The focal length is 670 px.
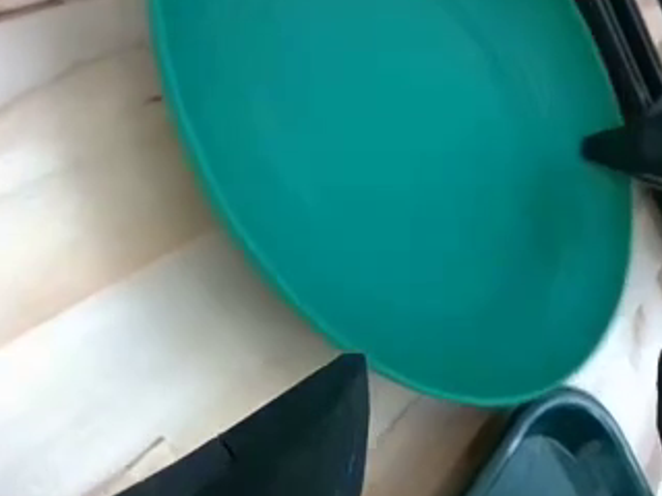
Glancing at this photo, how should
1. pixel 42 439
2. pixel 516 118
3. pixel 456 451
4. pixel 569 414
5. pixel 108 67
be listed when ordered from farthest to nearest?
pixel 516 118 > pixel 569 414 > pixel 456 451 > pixel 108 67 > pixel 42 439

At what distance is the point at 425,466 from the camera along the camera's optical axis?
0.852 ft

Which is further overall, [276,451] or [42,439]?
[42,439]

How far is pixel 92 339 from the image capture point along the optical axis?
0.638 feet

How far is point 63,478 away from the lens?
0.595ft

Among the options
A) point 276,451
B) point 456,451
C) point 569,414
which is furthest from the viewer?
point 569,414

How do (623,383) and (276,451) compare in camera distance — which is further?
(623,383)

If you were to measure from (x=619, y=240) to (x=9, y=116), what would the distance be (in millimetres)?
285

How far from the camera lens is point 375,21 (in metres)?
0.301

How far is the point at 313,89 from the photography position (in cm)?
26.9

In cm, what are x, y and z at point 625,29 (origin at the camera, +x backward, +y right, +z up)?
(-49.0, 22.7, 16.9)

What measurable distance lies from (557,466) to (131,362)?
0.217 meters

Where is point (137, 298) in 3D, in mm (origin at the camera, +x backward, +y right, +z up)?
(-206, -55, -15)

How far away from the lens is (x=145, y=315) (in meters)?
0.206

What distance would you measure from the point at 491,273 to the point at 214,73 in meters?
0.152

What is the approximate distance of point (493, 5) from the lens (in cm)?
35.2

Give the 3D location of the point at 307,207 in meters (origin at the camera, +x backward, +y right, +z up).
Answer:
(-0.254, -0.008, 0.015)

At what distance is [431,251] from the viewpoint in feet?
0.951

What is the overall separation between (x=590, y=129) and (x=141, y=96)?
25.3 cm

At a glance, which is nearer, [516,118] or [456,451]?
[456,451]

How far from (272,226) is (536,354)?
131 millimetres

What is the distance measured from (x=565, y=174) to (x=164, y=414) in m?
0.252

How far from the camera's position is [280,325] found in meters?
0.233
